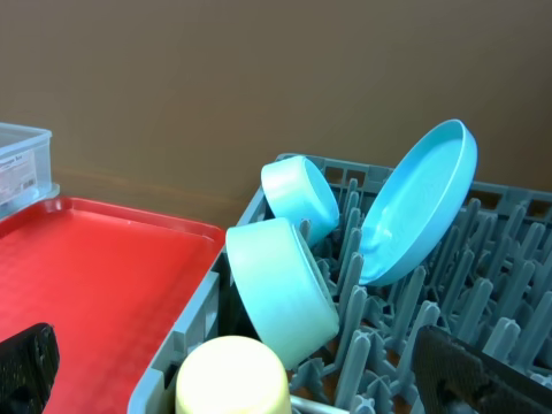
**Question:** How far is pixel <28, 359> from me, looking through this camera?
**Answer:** 0.076 m

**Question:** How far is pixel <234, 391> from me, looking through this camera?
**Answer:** 0.177 m

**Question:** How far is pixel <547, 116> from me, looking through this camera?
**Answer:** 0.531 m

